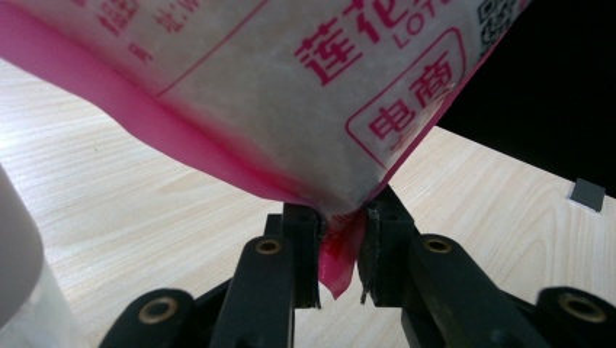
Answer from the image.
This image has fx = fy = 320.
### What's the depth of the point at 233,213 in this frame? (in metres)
0.187

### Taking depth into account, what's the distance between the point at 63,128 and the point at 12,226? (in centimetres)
22.6

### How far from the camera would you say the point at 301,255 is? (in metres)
0.078

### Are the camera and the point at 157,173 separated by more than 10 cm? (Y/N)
Y

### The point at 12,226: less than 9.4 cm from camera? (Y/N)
Y

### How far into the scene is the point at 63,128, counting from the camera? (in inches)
9.5

